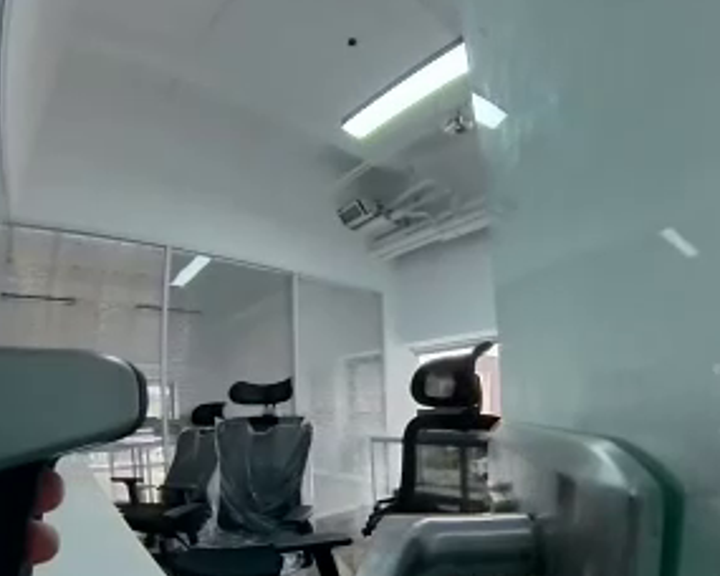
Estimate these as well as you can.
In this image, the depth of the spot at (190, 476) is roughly 2.3 meters.
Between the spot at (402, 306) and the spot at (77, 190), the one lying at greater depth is the spot at (402, 306).
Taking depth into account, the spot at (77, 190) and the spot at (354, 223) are 2.8 meters apart.
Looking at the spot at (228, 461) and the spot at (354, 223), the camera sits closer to the spot at (228, 461).
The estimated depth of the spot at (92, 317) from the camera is 2.8 meters.
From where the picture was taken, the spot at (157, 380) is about 2.9 meters away.
